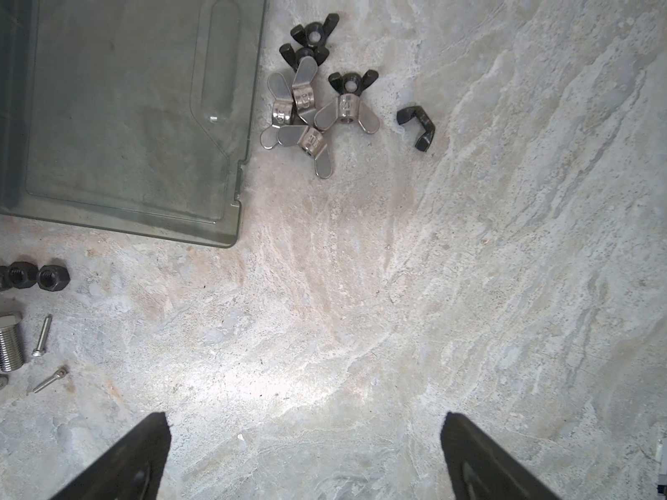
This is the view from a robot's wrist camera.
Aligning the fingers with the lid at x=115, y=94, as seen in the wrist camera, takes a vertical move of 10.4 centimetres up.
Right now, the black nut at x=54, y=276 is 29.0 centimetres from the gripper tips.
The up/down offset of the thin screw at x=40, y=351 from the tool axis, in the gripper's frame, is 9.7 centimetres down.
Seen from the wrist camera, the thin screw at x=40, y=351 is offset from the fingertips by 24.5 centimetres left.
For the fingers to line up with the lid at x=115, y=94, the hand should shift 16.5 centimetres left.
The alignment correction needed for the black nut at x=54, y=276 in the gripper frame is 23.0 centimetres left and 3.8 centimetres down.
